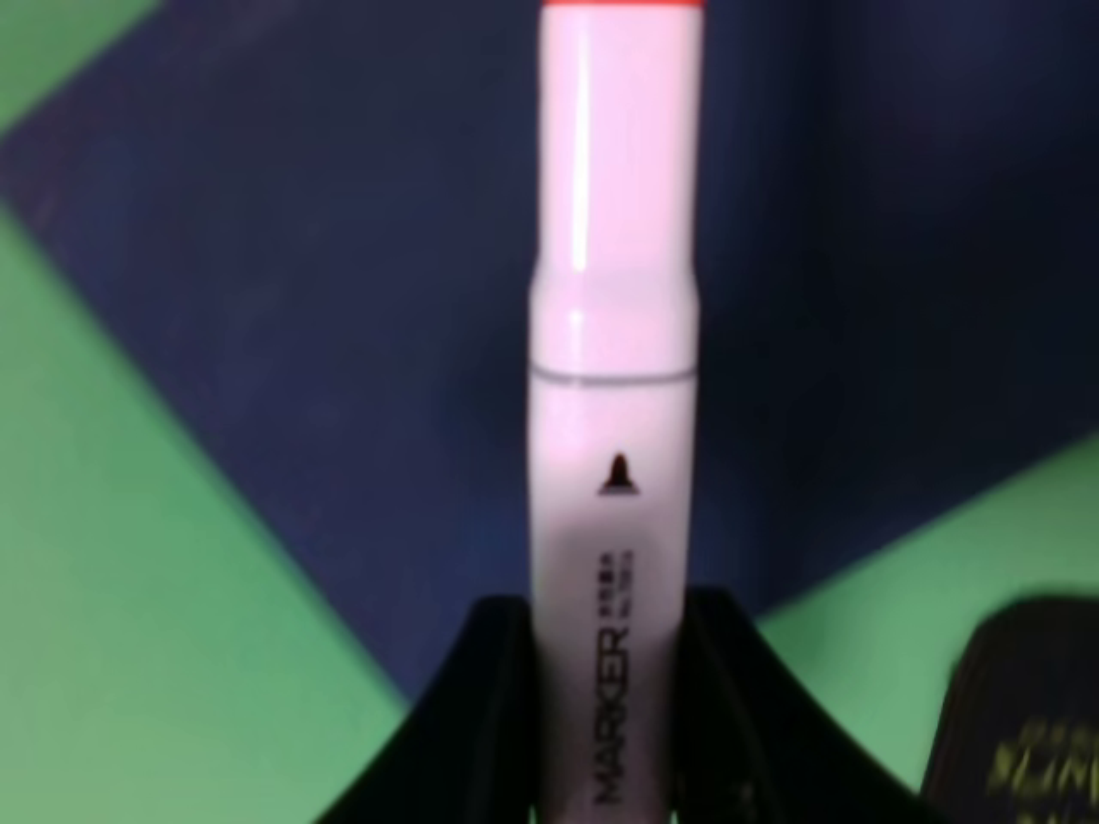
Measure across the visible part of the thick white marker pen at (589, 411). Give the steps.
Physical span ≈ 1.6 cm
Endpoints: (529, 410), (694, 413)
Apparent span = √((694 - 529)² + (413 - 410)²) = 165 px
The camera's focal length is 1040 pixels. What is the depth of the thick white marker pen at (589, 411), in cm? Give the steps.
Distance = focal length × physical span / apparent span = 1040 × 1.6 / 165 = 10.1 cm
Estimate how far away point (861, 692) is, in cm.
23.8
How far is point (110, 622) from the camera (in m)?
0.241
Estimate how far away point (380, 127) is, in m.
0.200
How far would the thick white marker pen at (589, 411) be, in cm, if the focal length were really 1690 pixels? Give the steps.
Distance = focal length × physical span / apparent span = 1690 × 1.6 / 165 = 16.4 cm
